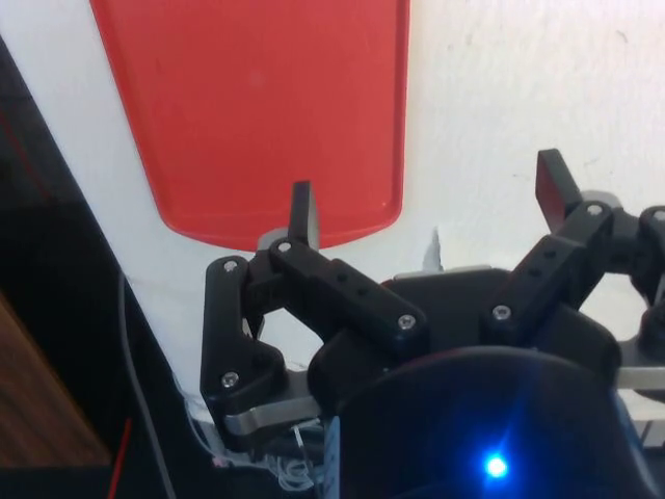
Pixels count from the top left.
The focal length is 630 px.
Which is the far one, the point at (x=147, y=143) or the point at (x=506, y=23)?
the point at (x=147, y=143)
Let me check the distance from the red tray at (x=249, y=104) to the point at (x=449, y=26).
193 millimeters
